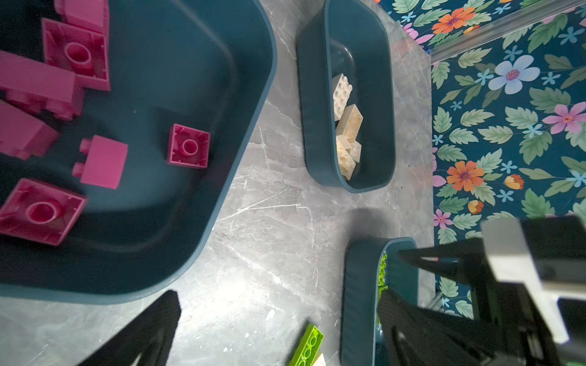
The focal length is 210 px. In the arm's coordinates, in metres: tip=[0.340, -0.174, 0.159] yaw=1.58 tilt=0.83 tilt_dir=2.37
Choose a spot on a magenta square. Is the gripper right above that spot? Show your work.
Magenta square: pixel (188, 153)
Where the gripper would land: (193, 248)
Error right in the image ≈ -0.014 m
Error up in the image ≈ 0.085 m
Image right, in the arm's axes = (cos(yaw), sin(yaw)) = (cos(1.58), sin(1.58)) = (-0.009, 1.000)
Image up, in the arm's axes = (-sin(yaw), cos(yaw)) = (-1.000, -0.009)
Move = error right × image right + error up × image up = -0.014 × (-0.009, 1.000) + 0.085 × (-1.000, -0.009) = (-0.085, -0.015) m
Goal = tip + move = (0.340, -0.174) + (-0.085, -0.015) = (0.255, -0.189) m
Length of the move = √((-0.085)² + (-0.015)²) = 0.086 m
Lined up (within 0.02 m)? 0.086 ≥ 0.02, so no
